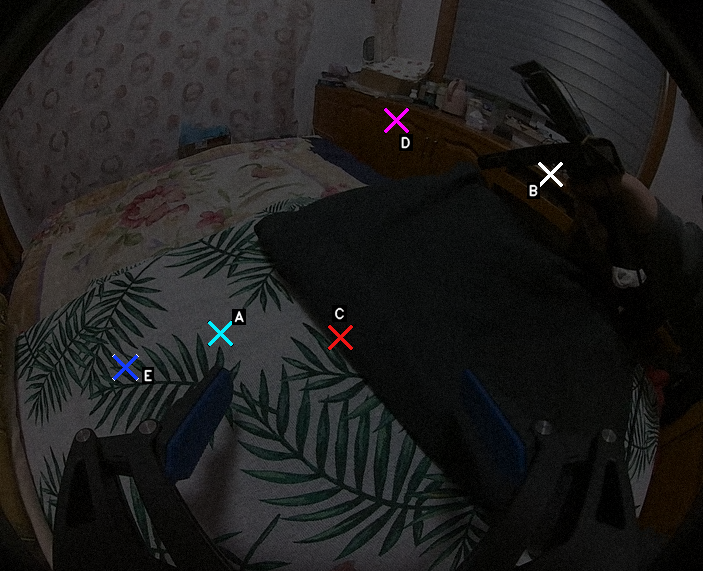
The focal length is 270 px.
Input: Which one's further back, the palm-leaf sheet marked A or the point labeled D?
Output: My answer is the point labeled D.
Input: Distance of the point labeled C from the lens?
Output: I'd say 15.7 centimeters.
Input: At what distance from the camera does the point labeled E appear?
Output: About 12.2 centimeters.
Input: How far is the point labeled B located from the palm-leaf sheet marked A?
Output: 124.9 centimeters or so.
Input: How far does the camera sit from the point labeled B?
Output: About 79.7 centimeters from the camera.
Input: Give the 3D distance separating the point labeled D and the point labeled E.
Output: Close to 161.0 centimeters.
